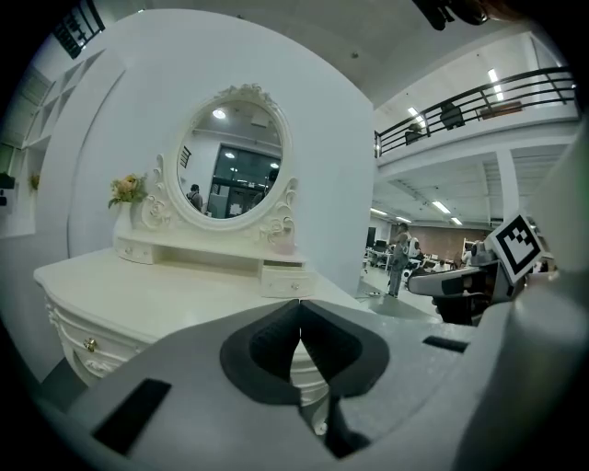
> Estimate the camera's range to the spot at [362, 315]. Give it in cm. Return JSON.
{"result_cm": 7.1}
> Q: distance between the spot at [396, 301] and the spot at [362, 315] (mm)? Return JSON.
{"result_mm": 2895}
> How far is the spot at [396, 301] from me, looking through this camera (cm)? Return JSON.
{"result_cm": 204.3}
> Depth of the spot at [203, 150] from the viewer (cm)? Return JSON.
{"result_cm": 48.6}
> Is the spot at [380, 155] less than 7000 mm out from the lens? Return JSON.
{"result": true}
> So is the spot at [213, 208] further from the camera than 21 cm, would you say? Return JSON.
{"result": true}
